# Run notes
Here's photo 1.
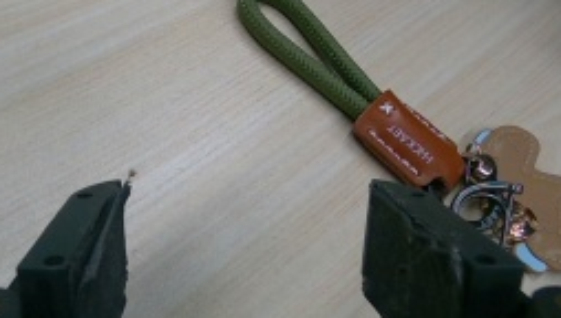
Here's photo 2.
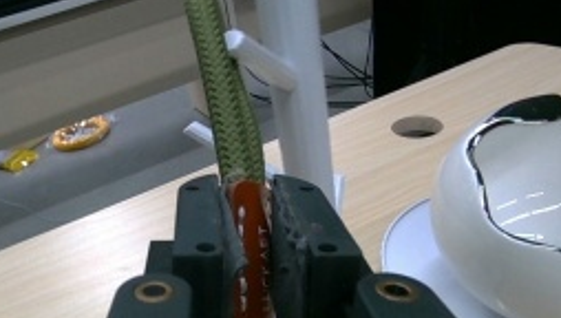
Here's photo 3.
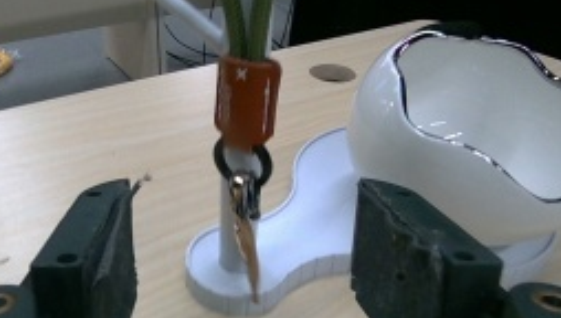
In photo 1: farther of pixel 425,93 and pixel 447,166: pixel 425,93
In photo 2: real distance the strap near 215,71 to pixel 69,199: 195.7 cm
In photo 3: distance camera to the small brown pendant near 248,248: 22.2 cm
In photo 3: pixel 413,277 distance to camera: 8.3 cm
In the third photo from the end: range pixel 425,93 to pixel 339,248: 8.6 cm
